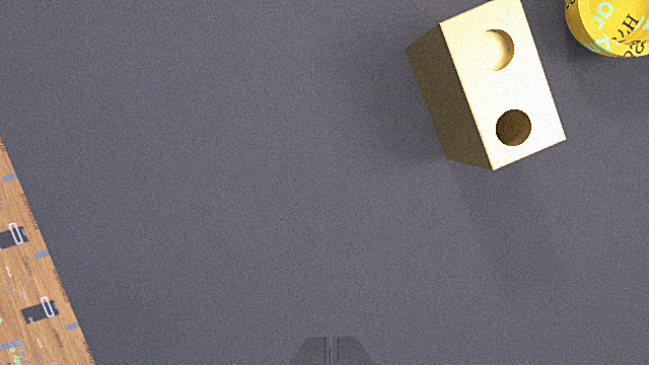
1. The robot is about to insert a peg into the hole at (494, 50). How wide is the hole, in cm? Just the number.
1.6
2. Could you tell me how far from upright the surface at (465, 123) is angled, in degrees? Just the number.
0
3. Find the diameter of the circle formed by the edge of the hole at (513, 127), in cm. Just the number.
1.4
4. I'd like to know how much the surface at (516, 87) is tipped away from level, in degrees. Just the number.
0
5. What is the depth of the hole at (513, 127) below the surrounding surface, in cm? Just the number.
2.2
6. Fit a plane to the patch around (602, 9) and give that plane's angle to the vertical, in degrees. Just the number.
90
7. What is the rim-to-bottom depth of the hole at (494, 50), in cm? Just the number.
0.5
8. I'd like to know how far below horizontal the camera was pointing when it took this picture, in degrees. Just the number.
81
